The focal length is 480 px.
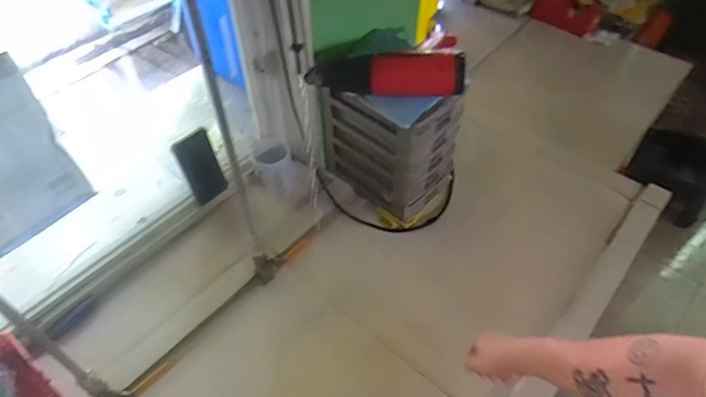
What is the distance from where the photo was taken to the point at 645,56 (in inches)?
54.50

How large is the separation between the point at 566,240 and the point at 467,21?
75.1 cm

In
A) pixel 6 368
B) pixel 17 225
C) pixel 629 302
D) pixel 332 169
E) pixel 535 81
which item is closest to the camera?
pixel 17 225

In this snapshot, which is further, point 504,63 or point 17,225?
point 504,63

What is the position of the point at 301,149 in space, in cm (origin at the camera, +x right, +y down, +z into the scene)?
(-11.0, -10.6, 104.0)

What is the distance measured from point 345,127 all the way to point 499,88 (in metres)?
0.862

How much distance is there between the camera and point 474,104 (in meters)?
1.622

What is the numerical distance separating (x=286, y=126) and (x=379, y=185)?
0.774 ft

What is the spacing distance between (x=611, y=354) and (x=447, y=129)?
508mm

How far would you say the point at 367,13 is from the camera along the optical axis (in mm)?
954

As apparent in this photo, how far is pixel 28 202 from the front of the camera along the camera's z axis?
0.727 m

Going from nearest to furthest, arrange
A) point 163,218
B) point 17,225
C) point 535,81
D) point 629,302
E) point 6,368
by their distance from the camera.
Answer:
point 17,225
point 6,368
point 163,218
point 535,81
point 629,302

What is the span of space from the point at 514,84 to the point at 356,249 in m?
0.962

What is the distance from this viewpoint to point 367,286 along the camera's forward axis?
0.887 metres

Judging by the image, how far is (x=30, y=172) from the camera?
2.331 ft

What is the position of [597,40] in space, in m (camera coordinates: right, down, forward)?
(0.731, -0.474, 1.440)

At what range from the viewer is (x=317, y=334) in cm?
86.4

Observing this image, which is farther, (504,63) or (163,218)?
(504,63)

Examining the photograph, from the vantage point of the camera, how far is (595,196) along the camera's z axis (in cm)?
111.5

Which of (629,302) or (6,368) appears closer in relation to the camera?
(6,368)

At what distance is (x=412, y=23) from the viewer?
1008mm

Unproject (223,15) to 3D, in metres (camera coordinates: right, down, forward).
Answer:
(-0.231, -0.327, 0.858)

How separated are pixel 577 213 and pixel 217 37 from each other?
899 millimetres
